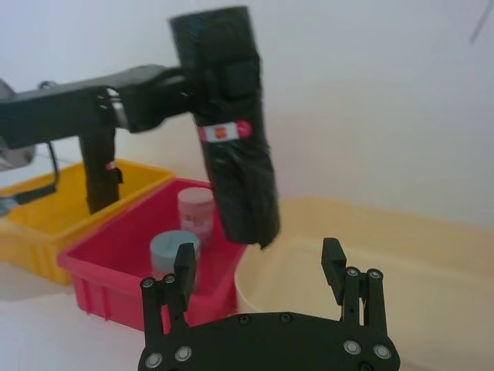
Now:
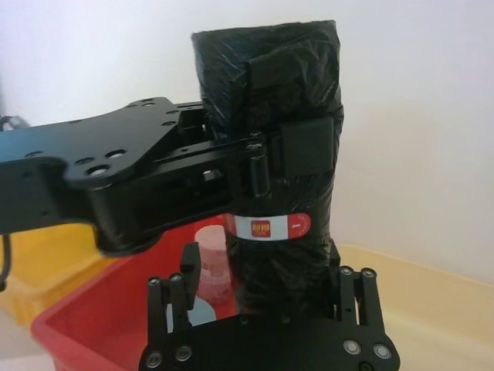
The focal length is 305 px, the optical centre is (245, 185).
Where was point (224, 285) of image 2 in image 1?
[205, 234]
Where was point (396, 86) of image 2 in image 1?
[330, 65]
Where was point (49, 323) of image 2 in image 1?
[71, 255]
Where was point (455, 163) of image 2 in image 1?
[379, 123]
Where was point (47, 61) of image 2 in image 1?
[27, 60]
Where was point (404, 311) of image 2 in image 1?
[352, 246]
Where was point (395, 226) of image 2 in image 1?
[342, 180]
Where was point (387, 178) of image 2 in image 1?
[331, 140]
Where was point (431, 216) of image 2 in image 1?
[367, 168]
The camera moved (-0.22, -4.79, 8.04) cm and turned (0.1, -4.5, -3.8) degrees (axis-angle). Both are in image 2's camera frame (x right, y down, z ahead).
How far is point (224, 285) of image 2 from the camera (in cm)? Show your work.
In image 1: (205, 234)
Lens distortion: small
Corrected for the turn = (205, 234) rotated by (-0.1, 4.5, 3.8) degrees = (226, 232)
Disparity in y = 232 - 285 = -53 px
Pixels from centre = 232 - 185 = 47 px
Depth = (focal length × move down - pixels from centre × move ahead) / disparity = (305 × (-4.79) - 47 × 8.04) / (-53) = (-1460.95 - 377.88) / (-53) = -1838.83 / (-53) = 34.7 cm
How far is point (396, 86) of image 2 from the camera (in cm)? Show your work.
In image 1: (330, 65)
Lens distortion: small
Corrected for the turn = (330, 65) rotated by (-0.1, 4.5, 3.8) degrees = (364, 69)
Disparity in x = 364 - 396 = -32 px
Pixels from centre = 364 - 245 = 119 px
Depth = (focal length × move right - pixels from centre × move ahead) / disparity = (305 × (-0.22) - 119 × 8.04) / (-32) = (-67.1 - 956.76) / (-32) = -1023.86 / (-32) = 32.0 cm
